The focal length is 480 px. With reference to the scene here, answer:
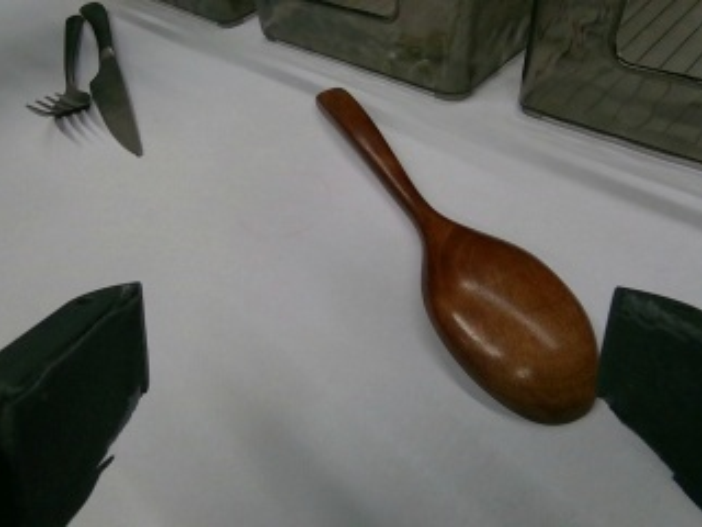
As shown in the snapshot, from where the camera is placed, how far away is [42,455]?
55mm

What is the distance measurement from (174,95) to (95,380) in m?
0.239

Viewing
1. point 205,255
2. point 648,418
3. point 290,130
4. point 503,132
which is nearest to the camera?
point 648,418

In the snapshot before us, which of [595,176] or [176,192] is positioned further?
[176,192]

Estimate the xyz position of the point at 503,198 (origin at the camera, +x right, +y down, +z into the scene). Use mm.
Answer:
(57, -24, 182)

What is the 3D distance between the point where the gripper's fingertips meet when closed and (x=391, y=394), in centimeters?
4.1

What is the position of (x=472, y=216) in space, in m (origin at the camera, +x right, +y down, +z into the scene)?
(0.044, -0.017, 0.179)

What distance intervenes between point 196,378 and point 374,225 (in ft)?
0.274

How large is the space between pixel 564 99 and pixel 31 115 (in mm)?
290

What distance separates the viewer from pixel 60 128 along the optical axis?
260mm

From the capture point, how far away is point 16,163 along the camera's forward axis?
0.243 meters

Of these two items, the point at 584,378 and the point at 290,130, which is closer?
the point at 584,378

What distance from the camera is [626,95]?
0.182 m

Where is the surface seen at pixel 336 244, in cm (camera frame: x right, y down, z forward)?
(-0.6, -0.7, 17.7)

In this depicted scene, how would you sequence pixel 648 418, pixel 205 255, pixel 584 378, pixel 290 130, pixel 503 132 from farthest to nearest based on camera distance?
pixel 290 130
pixel 503 132
pixel 205 255
pixel 584 378
pixel 648 418

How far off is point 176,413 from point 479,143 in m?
0.157

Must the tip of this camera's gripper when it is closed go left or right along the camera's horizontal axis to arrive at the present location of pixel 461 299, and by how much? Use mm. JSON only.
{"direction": "right", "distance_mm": 30}

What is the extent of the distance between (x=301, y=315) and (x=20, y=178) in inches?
7.05

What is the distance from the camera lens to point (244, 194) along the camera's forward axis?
0.664 ft

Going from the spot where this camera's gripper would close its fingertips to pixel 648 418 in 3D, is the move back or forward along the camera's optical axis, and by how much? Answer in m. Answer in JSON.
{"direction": "back", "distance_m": 0.036}

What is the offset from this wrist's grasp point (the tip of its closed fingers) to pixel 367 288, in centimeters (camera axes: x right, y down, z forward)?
(0.4, 0.2, 5.0)

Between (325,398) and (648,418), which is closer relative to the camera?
(648,418)

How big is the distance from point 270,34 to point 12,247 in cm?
18.9

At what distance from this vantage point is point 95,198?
0.214 m

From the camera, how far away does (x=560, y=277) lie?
156mm

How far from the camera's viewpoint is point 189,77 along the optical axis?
277 millimetres

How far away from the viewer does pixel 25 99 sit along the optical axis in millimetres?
288
